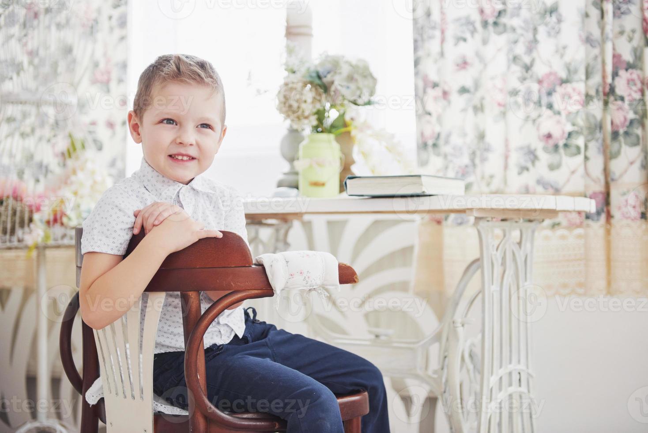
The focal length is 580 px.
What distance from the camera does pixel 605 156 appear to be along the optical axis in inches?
67.0

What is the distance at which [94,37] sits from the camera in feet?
6.97

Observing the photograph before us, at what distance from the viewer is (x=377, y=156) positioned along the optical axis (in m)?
1.63

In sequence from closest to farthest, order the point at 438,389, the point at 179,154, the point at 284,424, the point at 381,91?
the point at 284,424 → the point at 179,154 → the point at 438,389 → the point at 381,91

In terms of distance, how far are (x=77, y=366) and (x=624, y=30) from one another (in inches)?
86.0

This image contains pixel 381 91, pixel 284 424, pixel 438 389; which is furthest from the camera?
pixel 381 91

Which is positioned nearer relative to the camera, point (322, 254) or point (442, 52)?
point (322, 254)

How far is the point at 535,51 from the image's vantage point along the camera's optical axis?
1719 mm

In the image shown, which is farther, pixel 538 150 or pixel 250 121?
pixel 250 121

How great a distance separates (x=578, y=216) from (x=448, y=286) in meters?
0.43

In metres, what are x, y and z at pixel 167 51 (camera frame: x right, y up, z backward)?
(-0.61, 0.64, -2.25)

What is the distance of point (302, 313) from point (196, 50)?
1.08 m

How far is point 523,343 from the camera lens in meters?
1.42

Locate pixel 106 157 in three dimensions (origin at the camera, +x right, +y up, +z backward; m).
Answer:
(-0.79, 0.22, -2.12)

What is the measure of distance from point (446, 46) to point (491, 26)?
5.7 inches

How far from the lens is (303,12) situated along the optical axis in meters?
1.82

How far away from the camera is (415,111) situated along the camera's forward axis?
5.95 ft

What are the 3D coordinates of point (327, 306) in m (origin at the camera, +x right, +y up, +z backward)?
(0.01, -0.31, -2.02)

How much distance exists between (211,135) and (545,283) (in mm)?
1186

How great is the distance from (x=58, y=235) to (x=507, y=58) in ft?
5.06

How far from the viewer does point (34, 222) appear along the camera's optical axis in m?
1.82

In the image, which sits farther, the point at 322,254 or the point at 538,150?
the point at 538,150

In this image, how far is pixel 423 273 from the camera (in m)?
1.83
